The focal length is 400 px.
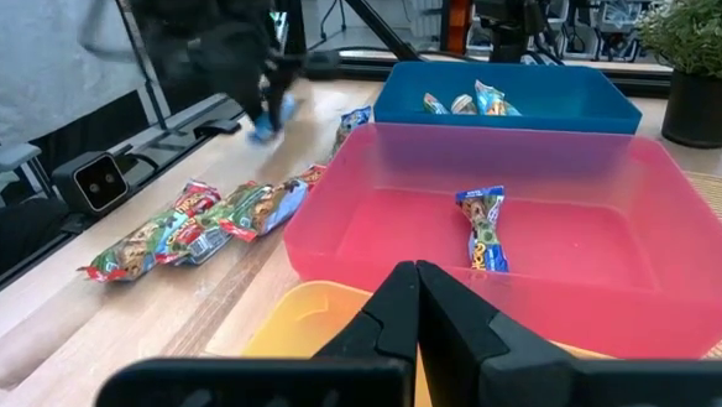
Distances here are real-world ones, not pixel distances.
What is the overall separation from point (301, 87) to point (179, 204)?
1.252 feet

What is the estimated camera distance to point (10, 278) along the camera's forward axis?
0.33m

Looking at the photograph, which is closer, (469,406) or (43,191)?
(469,406)

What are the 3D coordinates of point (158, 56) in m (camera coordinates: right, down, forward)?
(-0.191, -0.139, 0.389)

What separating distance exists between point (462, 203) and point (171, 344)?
0.819 ft

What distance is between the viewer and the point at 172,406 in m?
0.04

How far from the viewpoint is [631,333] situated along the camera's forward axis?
0.22 m

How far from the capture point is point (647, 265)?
0.30 meters

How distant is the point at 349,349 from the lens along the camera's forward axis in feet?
0.20

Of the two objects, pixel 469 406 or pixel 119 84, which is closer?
pixel 469 406

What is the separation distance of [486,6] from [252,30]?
1.162 ft

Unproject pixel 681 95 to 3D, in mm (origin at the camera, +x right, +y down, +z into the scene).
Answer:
(348, -117, 424)

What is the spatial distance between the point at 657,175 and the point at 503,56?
14.62 inches

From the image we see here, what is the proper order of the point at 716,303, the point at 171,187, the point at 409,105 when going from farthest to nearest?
1. the point at 409,105
2. the point at 171,187
3. the point at 716,303

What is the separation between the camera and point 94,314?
0.971 ft

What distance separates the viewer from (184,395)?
0.04 m

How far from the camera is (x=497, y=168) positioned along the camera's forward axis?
37.1 centimetres

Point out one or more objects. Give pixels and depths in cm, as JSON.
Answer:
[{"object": "blue bar", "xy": [265, 132], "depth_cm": 48.6}]
